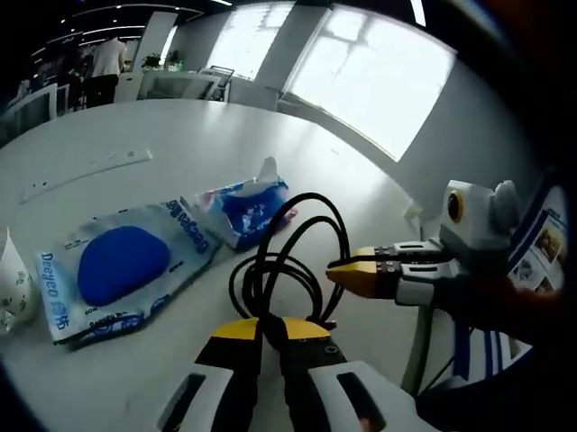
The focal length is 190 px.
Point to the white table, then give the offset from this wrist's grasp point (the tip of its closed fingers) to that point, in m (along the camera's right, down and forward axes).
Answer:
(135,135), offset (-0.350, -0.283, 0.207)

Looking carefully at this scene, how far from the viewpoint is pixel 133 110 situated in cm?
44.6

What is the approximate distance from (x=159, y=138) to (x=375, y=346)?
58.8 centimetres

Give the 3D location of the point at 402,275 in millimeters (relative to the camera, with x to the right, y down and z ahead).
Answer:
(98, 37, 125)

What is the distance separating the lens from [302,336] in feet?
0.282

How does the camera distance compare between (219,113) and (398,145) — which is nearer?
(219,113)

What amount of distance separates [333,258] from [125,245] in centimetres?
28.7

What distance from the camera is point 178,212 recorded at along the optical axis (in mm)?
216

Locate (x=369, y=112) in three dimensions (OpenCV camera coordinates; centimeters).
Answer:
(100.8, -129.7, 166.3)

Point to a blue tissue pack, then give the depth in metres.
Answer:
(245,205), 0.245 metres

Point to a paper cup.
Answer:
(13, 283)

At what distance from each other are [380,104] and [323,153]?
163.6cm

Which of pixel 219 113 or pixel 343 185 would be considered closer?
pixel 343 185

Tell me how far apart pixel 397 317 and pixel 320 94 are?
8.356 feet

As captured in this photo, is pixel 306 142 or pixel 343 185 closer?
pixel 343 185

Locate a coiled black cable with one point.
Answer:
(294, 261)

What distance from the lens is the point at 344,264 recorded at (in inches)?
6.63

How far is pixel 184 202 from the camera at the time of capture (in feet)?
0.754

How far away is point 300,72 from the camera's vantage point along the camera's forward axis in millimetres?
1965

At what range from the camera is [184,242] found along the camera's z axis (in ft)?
0.658

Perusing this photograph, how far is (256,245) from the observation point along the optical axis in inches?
9.92
